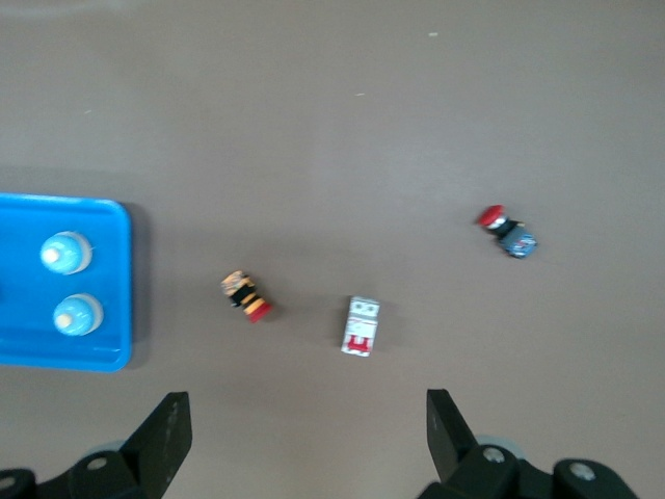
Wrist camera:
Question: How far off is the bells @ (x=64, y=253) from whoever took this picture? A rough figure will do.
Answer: roughly 582 mm

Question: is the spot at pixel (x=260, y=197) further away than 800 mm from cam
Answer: no

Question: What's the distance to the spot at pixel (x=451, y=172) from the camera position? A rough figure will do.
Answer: roughly 569 mm

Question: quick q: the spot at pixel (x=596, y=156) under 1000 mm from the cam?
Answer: yes

